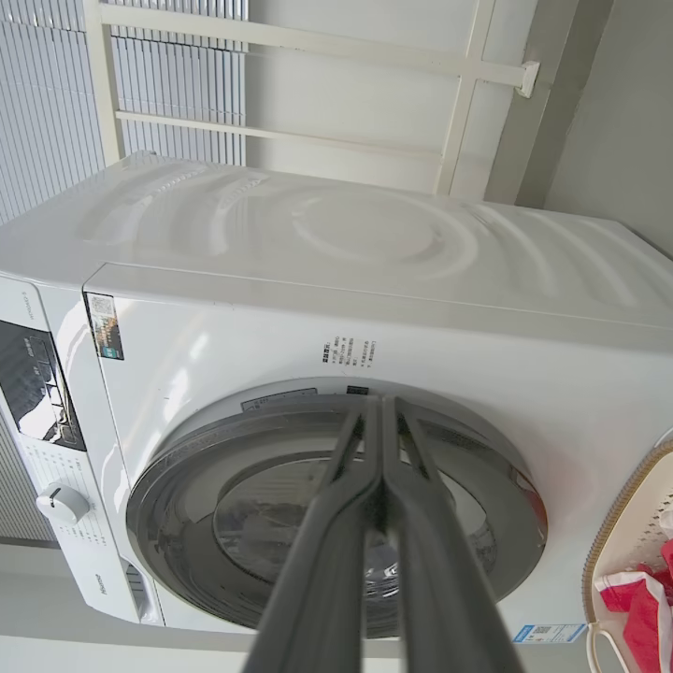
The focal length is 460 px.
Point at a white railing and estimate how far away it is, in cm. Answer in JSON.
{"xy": [465, 66], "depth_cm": 113.4}
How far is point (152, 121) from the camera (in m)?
1.240
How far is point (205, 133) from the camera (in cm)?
127.6
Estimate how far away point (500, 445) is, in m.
0.479
